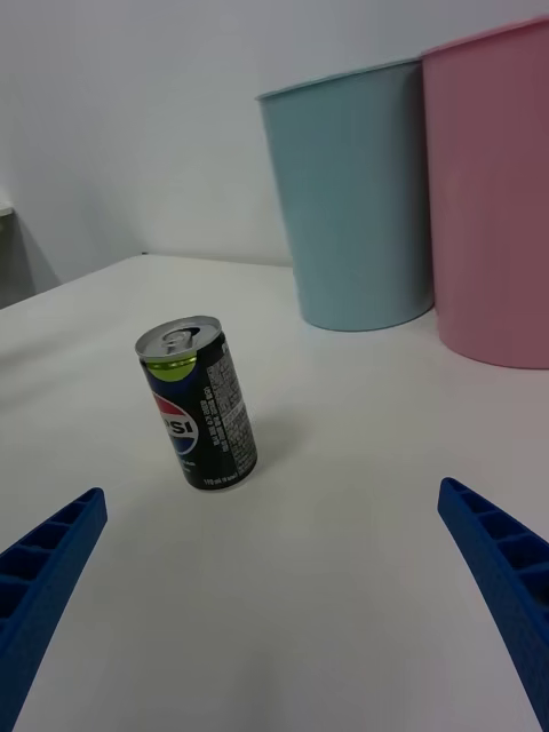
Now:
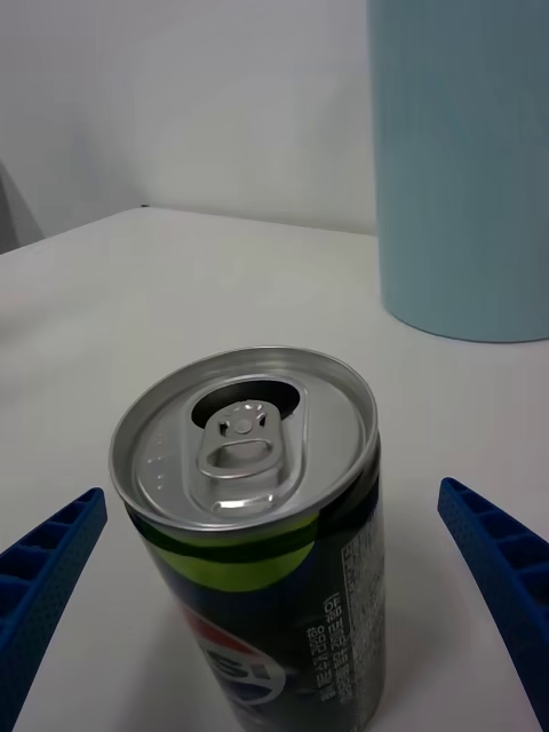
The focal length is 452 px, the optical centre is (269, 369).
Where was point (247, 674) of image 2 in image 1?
[184, 430]
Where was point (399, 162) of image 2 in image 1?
[291, 228]
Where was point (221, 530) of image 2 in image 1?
[168, 357]
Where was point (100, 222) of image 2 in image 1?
[109, 267]
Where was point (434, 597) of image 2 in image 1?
[285, 439]
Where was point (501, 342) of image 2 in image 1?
[362, 330]
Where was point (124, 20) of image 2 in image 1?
[126, 121]
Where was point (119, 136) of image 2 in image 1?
[123, 201]
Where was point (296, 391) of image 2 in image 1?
[199, 328]
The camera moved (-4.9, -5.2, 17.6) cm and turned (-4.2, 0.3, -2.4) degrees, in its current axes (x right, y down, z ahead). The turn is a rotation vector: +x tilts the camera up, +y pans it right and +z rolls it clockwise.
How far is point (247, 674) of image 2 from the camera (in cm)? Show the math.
In image 1: (184, 430)
Lens distortion: small
Without the rotation = (184, 430) rotated by (4.2, -0.3, 2.4) degrees = (180, 393)
Shift in y = 393 − 674 = -281 px
Pixels from centre = 393 − 369 = 24 px
Depth = (focal length × move down − pixels from centre × move ahead) ÷ shift = (452 × (-5.2) − 24 × 17.6) ÷ (-281) = (-2350.4 − 422.4) ÷ (-281) = -2772.8 ÷ (-281) = 9.9 cm
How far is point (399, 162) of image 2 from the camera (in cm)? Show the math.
In image 1: (291, 228)
Lens distortion: small
Without the rotation = (291, 228) rotated by (4.2, -0.3, 2.4) degrees = (296, 192)
Shift in x = 296 − 399 = -103 px
Pixels from centre = 296 − 269 = 27 px
Depth = (focal length × move right − pixels from centre × move ahead) ÷ shift = (452 × (-4.9) − 27 × 17.6) ÷ (-103) = (-2214.8 − 475.2) ÷ (-103) = -2690 ÷ (-103) = 26.1 cm
